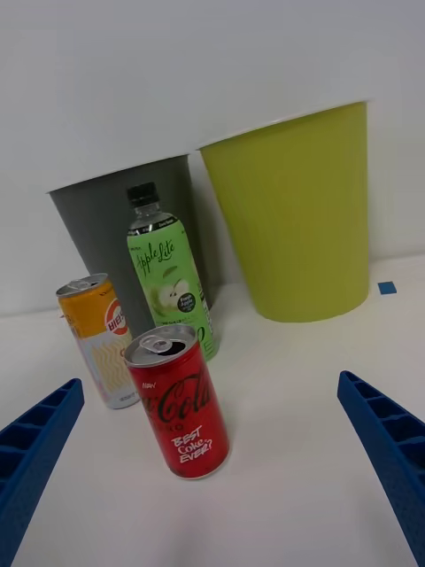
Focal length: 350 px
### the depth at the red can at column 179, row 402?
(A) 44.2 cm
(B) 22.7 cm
B

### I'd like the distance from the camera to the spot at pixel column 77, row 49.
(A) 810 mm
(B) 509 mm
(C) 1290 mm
B

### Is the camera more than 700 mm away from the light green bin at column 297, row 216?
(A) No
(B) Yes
A

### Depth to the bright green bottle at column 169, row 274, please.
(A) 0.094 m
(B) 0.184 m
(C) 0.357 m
C

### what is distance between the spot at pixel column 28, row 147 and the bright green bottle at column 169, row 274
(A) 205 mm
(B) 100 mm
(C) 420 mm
C

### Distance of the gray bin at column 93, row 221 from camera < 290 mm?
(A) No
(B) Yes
A

